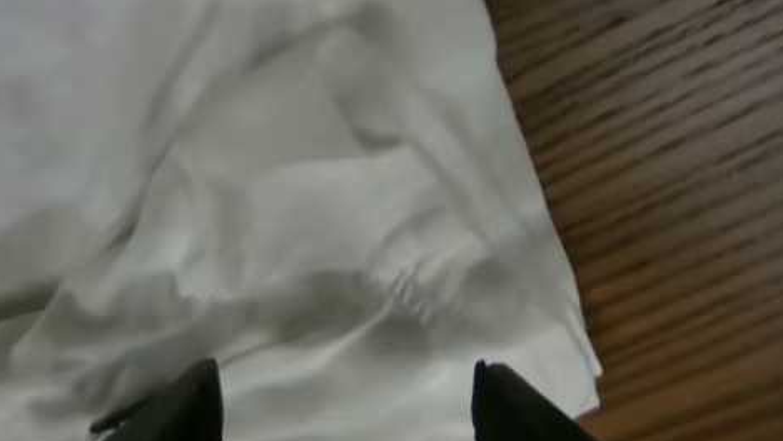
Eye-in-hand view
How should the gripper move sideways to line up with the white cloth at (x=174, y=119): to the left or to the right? left
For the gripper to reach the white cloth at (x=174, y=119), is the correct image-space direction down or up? up
